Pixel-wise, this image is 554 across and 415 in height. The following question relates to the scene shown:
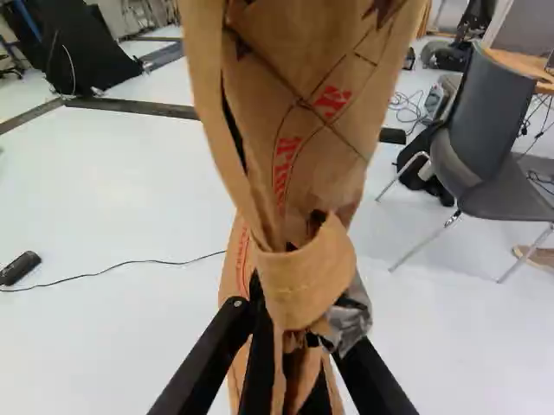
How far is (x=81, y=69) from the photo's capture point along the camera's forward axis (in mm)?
2270

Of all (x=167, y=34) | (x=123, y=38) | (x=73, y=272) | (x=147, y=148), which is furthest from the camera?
(x=167, y=34)

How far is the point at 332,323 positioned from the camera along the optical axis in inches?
4.07

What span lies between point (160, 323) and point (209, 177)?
96.1 centimetres

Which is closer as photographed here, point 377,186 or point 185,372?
point 185,372

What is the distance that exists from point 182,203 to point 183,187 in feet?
0.529

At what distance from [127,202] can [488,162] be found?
1.785 metres

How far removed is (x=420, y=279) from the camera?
1000 mm

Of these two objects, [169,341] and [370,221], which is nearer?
[169,341]

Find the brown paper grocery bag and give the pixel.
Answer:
(294, 269)

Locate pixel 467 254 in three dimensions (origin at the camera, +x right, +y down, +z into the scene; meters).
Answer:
(0.984, 0.215, 1.087)

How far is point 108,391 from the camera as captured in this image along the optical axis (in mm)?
716

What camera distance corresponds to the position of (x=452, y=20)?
4.387 metres

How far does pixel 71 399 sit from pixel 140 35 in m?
6.829

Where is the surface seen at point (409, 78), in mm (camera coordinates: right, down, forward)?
(1788, -1935, 2886)

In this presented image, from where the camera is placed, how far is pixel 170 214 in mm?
1261

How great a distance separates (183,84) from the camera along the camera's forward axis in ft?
8.800

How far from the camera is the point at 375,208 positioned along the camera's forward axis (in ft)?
4.253
